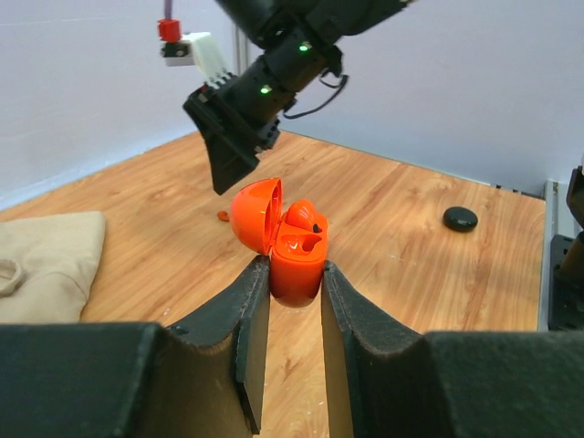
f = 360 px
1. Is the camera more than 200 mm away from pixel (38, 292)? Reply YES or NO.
YES.
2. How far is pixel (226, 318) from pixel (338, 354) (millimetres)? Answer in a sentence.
The distance of pixel (226, 318) from pixel (338, 354) is about 27 mm.
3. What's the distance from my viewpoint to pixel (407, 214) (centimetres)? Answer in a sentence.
From where the picture was taken, pixel (407, 214) is about 56.2 cm away.
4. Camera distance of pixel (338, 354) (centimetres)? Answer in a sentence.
The distance from the camera to pixel (338, 354) is 7.9 cm.
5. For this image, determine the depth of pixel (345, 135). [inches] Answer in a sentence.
The distance from the camera to pixel (345, 135) is 34.0 in.
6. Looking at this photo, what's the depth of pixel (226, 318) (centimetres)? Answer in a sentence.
The distance between the lens and pixel (226, 318) is 8.4 cm.
